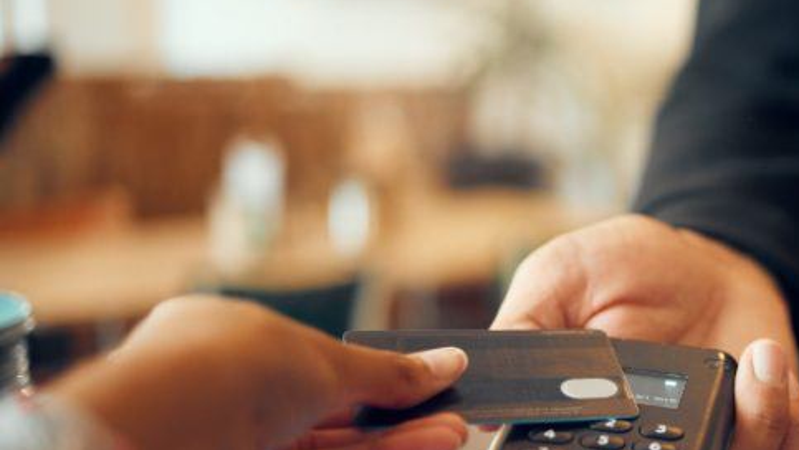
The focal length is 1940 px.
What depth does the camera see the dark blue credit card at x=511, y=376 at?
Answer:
roughly 542 mm
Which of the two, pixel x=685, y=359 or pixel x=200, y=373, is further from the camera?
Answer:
pixel x=685, y=359
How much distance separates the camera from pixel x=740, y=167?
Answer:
roughly 646 mm
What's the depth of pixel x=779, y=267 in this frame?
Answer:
roughly 616 mm
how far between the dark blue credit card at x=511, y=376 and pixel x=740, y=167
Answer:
roughly 144 mm
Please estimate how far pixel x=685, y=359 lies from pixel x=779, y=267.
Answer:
roughly 66 mm
